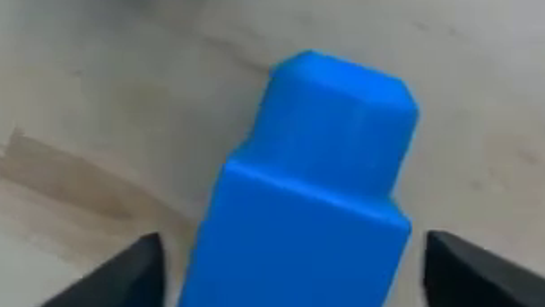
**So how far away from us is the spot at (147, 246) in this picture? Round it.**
Close to 0.10 m.

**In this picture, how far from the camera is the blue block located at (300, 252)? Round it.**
Maybe 0.09 m.

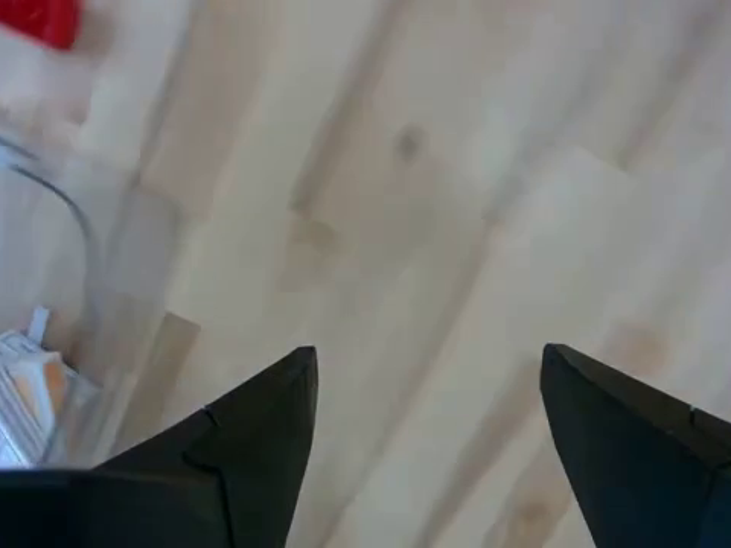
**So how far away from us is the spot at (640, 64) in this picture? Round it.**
Close to 0.28 m.

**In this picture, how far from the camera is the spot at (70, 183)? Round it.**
Maybe 0.31 m.

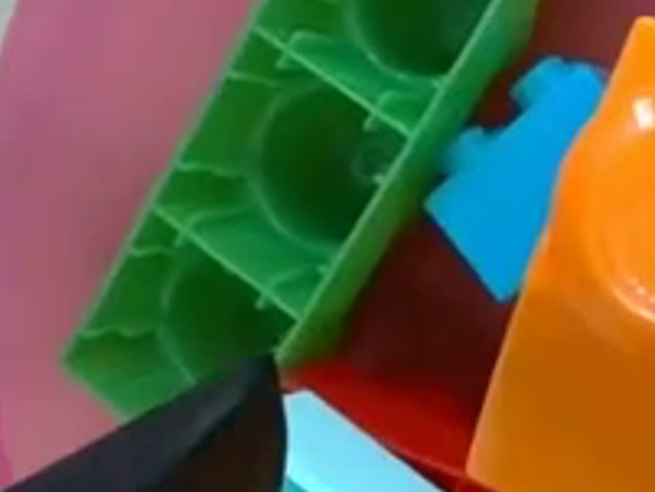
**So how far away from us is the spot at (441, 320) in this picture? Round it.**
Close to 0.19 m.

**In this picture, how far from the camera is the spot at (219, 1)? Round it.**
Maybe 0.20 m.

